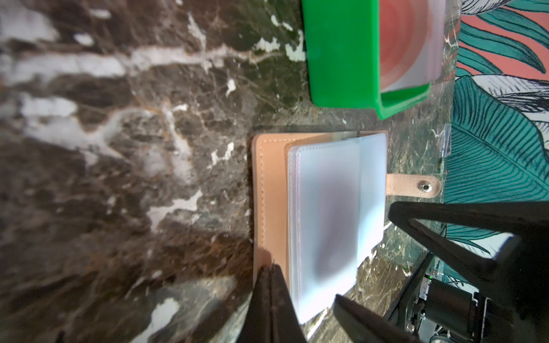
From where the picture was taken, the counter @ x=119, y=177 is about 5.7 centimetres away.
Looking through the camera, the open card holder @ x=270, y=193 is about 9.0 centimetres away.
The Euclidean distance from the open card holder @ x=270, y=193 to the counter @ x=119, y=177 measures 5.7 centimetres.
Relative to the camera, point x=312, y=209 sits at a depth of 10.2 centimetres.
